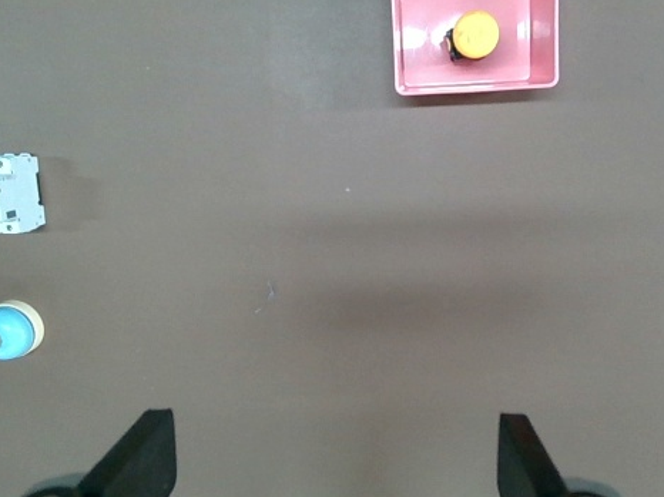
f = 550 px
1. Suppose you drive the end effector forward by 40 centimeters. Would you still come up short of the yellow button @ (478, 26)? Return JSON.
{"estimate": false}
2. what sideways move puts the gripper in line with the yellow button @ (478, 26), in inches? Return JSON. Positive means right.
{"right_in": 3.9}
